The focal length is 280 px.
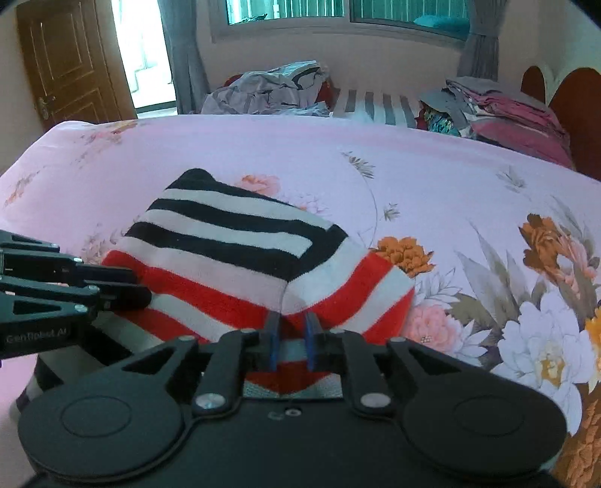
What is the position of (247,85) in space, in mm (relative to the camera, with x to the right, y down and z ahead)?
(-232, -789, 1102)

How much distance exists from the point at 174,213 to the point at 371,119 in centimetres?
118.7

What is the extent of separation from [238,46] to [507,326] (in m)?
1.967

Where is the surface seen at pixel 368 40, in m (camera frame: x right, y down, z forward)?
(0.417, -1.275, 1.249)

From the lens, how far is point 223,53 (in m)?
1.454

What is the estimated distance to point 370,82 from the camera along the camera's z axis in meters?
1.424

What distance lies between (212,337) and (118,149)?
0.481 metres

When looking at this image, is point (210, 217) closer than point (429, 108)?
Yes

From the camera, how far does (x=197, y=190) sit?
23.5 cm

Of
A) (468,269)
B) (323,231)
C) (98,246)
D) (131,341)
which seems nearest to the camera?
(131,341)

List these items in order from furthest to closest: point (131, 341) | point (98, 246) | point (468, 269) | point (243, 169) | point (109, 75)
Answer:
point (109, 75), point (243, 169), point (98, 246), point (468, 269), point (131, 341)

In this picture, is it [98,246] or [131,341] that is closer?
[131,341]

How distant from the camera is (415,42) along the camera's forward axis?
1.180 meters

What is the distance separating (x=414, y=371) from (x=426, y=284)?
16.5 centimetres

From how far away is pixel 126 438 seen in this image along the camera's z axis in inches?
1.52

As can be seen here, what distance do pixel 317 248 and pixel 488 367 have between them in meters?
0.158

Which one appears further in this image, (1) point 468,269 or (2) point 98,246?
(2) point 98,246

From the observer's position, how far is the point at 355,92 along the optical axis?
1.430 meters

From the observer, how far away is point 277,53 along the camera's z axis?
141.1 centimetres

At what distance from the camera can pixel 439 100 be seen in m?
0.949

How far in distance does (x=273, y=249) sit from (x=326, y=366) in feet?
0.338

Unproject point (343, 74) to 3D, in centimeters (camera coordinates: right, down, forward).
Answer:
(28.1, -111.0, 142.9)

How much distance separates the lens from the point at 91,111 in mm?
1616
